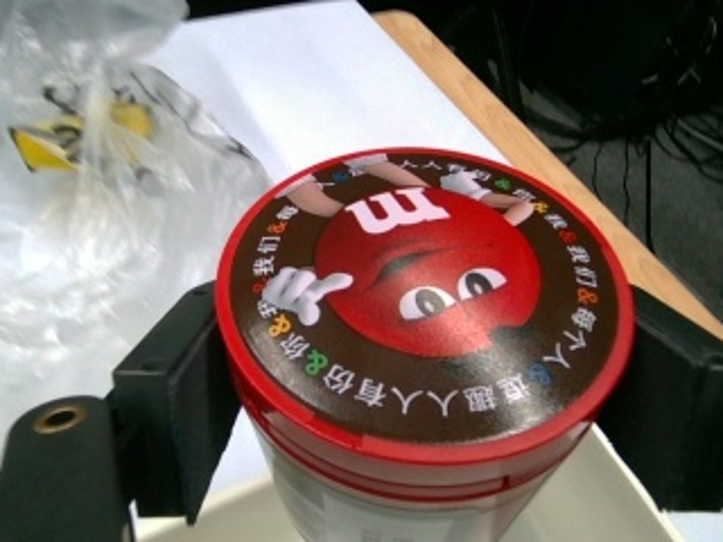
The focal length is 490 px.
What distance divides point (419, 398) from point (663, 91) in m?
1.783

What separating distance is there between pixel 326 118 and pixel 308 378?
0.386 m

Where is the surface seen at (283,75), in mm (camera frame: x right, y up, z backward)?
(-72, 180, -452)

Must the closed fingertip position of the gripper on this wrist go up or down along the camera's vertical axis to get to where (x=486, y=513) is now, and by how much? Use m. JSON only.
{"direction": "down", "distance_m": 0.026}

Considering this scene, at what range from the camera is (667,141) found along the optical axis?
155.4 cm

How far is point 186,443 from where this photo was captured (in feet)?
0.231

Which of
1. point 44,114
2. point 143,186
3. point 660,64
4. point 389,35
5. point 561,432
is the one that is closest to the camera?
point 561,432

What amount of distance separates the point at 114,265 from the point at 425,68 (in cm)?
38.5

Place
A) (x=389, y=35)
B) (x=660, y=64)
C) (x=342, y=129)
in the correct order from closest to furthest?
(x=342, y=129) < (x=389, y=35) < (x=660, y=64)

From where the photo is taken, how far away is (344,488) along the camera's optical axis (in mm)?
67

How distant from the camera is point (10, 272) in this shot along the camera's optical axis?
11.94 inches

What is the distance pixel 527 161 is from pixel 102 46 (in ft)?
1.118

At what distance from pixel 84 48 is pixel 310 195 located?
11.77 inches

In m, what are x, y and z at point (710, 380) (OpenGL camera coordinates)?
(0.047, -0.015, -0.065)

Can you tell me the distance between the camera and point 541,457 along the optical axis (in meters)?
0.062

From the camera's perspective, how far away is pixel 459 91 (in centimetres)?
49.4

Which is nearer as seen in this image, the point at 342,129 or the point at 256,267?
the point at 256,267

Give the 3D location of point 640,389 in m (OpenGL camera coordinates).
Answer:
(0.044, -0.019, -0.076)

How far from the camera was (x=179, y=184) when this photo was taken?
0.261 m

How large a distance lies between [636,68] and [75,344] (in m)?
1.546

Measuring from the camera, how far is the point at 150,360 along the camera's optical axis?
0.068m

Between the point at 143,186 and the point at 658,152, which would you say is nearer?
the point at 143,186

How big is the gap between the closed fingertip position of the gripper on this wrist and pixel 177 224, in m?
0.177

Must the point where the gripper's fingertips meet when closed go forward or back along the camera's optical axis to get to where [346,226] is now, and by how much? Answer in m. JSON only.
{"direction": "back", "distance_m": 0.030}

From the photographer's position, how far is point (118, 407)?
0.219 feet

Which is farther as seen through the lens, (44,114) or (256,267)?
(44,114)

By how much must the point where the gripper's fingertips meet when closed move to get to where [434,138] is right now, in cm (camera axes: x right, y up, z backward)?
(5.3, 12.1, -30.7)
